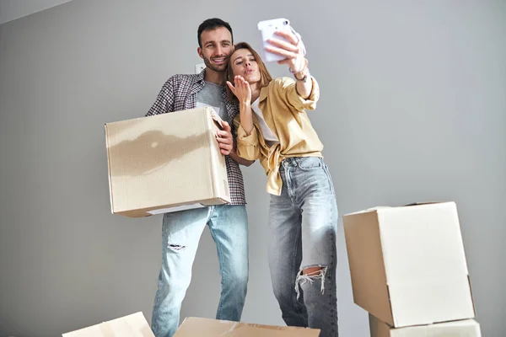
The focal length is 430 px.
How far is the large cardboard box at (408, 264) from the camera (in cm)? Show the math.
Endpoints: (400, 206), (416, 325)
Real size ≈ 25.3 cm
Size in pixels = √((416 - 400)² + (325 - 206)²) = 120 px
Depth = focal length × real size / size in pixels = 430 × 25.3 / 120 = 90.7 cm
